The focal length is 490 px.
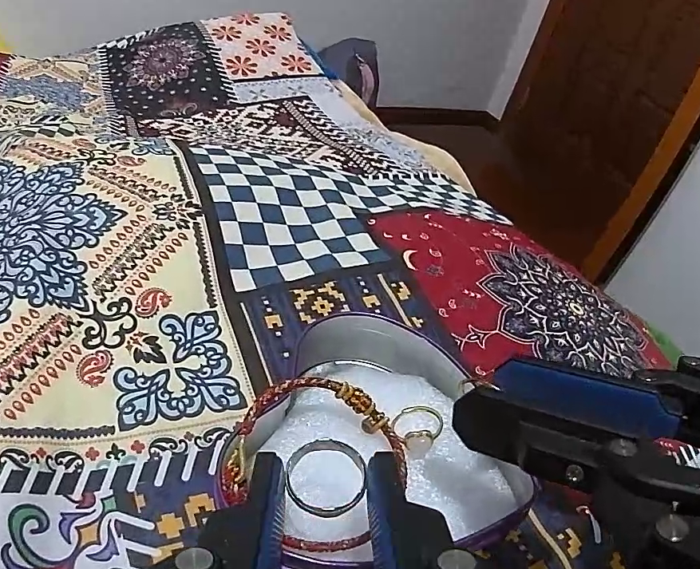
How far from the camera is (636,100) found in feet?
4.815

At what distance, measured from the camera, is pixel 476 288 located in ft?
0.845

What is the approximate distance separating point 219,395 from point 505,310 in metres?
0.151

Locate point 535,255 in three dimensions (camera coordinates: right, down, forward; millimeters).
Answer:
(121, -21, 307)

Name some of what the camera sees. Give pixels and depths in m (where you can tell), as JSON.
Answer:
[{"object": "wooden door", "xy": [646, 31], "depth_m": 1.350}, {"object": "patchwork bedspread", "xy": [24, 245], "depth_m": 0.190}, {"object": "silver ring", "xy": [324, 479]}, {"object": "red braided bracelet", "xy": [259, 409]}]

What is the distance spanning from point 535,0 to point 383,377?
2.104 meters

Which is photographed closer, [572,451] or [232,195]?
[572,451]

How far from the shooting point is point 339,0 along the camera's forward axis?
136.5 centimetres

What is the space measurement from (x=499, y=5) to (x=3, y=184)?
1979mm

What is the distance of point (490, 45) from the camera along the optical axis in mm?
1825

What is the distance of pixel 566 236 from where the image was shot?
1.635m

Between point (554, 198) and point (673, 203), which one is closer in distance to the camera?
point (673, 203)

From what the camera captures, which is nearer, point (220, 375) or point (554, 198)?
point (220, 375)

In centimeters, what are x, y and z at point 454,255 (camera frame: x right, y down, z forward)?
(5.9, -1.7, 27.4)

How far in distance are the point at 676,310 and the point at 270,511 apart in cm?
120.7

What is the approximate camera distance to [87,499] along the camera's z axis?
0.447 ft

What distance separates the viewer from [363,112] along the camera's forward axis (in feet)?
1.882

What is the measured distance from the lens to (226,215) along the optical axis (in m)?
0.248
